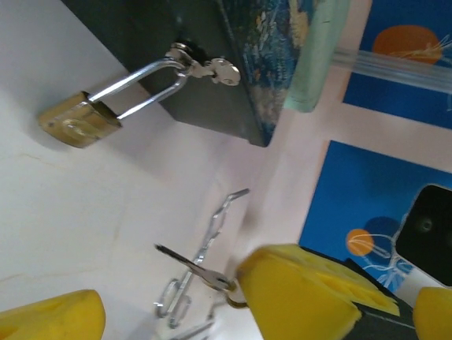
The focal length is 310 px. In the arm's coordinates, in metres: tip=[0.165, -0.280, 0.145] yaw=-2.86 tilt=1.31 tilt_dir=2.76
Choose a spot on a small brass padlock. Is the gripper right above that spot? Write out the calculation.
Small brass padlock: pixel (77, 122)
Where the gripper would land: left of the picture
Error right in the picture ≈ 0.051 m
Error up in the picture ≈ -0.017 m
Picture right, in the arm's axes = (cos(yaw), sin(yaw)) = (cos(-2.86), sin(-2.86)) = (-0.961, -0.278)
Picture up, in the arm's axes = (-sin(yaw), cos(yaw)) = (0.278, -0.961)
Move = error right * picture right + error up * picture up = 0.051 * (-0.961, -0.278) + (-0.017) * (0.278, -0.961) = (-0.054, 0.002) m
New position = tip + move = (0.165, -0.280) + (-0.054, 0.002) = (0.111, -0.278) m
Length of the move = sqrt((-0.054)^2 + 0.002^2) = 0.054 m
Lined up (within 0.02 m)? 0.054 >= 0.02, so no
